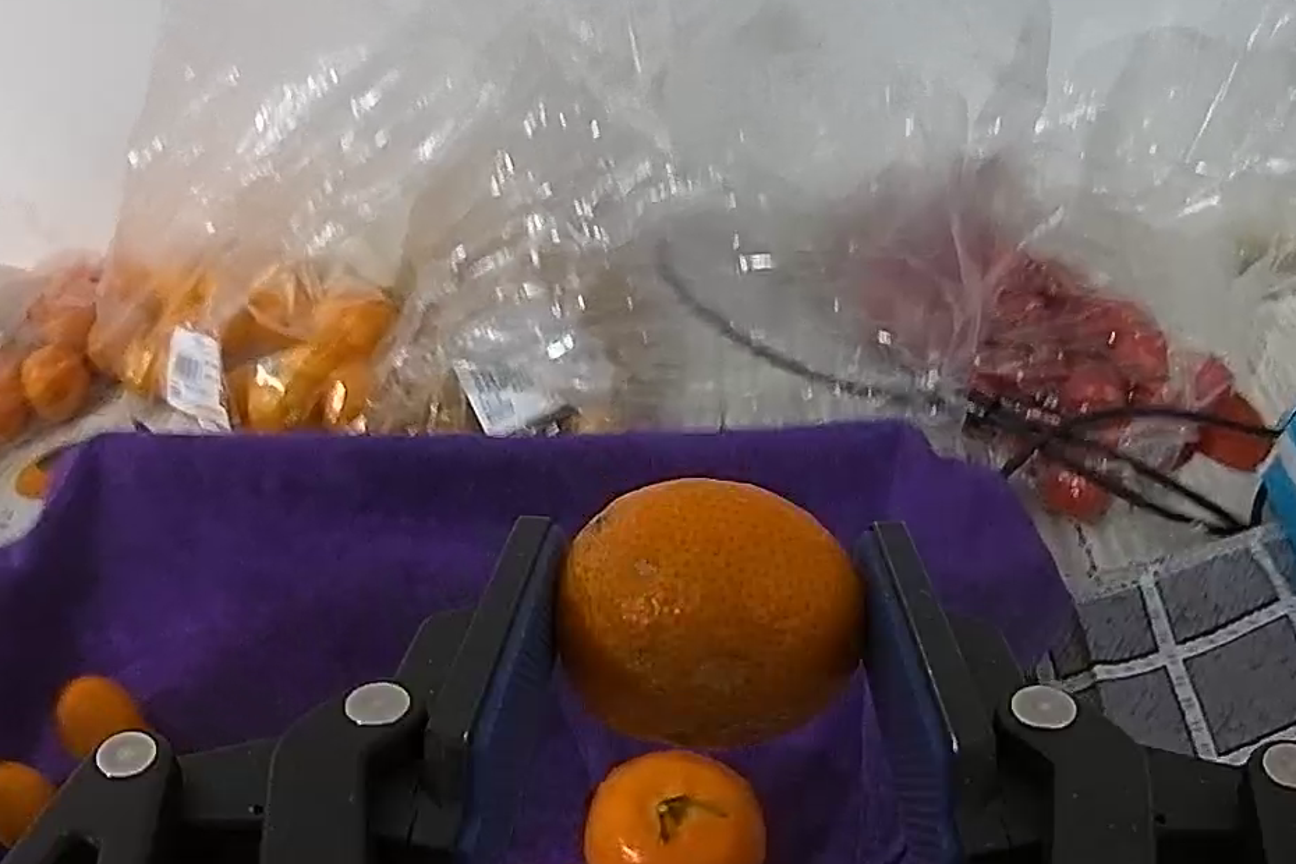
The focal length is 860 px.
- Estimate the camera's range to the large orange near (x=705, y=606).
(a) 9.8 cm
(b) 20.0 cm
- (a)
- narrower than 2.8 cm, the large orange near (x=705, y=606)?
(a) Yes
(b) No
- (b)
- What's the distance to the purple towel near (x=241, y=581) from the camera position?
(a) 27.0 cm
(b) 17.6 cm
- (a)
